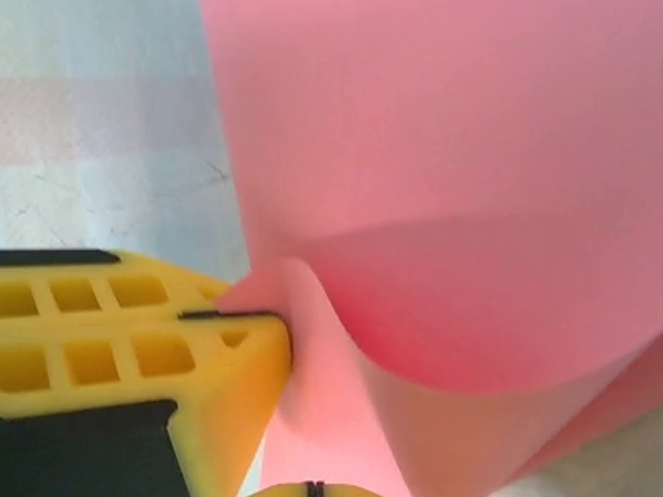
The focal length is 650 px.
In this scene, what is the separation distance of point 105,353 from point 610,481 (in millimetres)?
80

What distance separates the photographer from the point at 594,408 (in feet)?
0.276

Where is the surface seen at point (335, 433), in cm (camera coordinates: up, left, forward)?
(-3.7, -0.1, 13.0)

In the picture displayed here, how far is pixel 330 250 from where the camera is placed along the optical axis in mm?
121

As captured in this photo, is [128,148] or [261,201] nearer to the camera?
[261,201]

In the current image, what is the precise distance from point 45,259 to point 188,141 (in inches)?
1.89

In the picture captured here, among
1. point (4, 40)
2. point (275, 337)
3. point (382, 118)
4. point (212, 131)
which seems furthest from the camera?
point (4, 40)

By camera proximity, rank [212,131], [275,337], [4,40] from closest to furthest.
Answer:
[275,337]
[212,131]
[4,40]

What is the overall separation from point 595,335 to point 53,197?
0.222 meters

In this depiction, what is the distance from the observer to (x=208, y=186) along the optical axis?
6.07 inches

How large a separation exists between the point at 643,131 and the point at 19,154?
0.268 meters

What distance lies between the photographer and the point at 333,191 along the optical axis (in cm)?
11.8

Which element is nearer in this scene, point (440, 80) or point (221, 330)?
point (440, 80)

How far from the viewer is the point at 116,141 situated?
19.2 centimetres

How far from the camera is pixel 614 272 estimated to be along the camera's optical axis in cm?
7.9

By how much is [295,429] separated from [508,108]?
0.279ft

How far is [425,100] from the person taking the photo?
3.86 inches

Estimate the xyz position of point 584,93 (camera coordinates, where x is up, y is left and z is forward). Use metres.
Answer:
(0.018, -0.030, 0.079)

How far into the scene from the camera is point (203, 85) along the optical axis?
14.8cm

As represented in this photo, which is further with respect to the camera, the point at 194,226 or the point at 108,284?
the point at 194,226

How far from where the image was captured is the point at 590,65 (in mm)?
78

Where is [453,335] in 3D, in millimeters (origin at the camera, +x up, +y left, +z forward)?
(-13, -19, 101)

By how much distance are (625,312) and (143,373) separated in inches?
3.05
